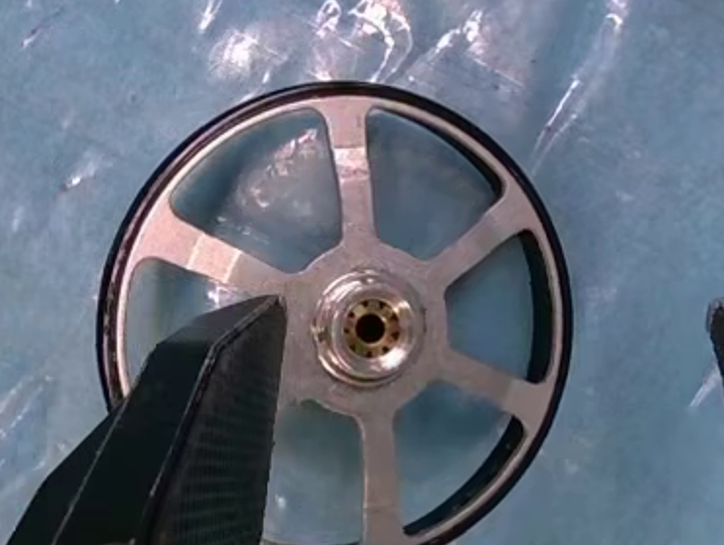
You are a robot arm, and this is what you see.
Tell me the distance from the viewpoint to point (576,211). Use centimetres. About 14.9 cm from the camera.
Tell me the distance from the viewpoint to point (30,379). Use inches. Roughly 5.7 in from the viewpoint.
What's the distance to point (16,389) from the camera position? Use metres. It's about 0.146 m away.
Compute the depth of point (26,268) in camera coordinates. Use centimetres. Somewhere near 14.5 cm.
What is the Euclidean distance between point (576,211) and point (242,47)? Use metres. roughly 0.072 m
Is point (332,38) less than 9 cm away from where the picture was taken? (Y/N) N
